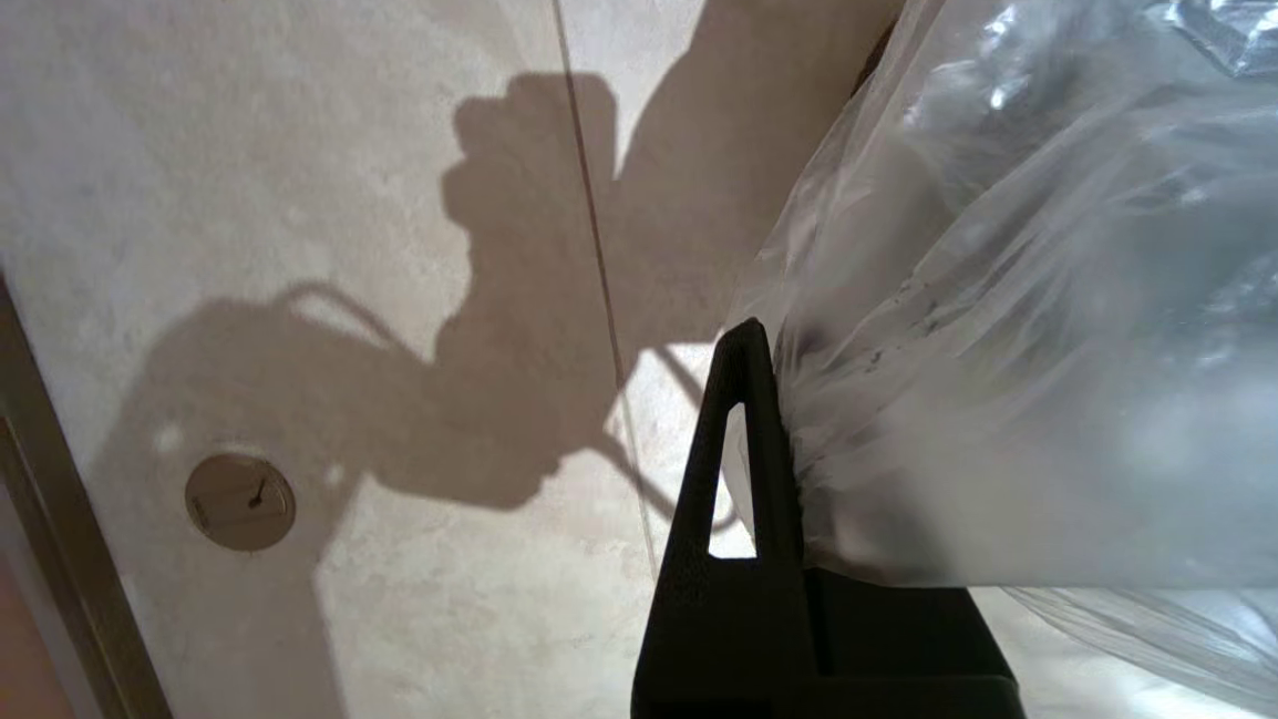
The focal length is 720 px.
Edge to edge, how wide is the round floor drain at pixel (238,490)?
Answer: approx. 6.0 centimetres
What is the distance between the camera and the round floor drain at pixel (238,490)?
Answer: approx. 40.1 centimetres
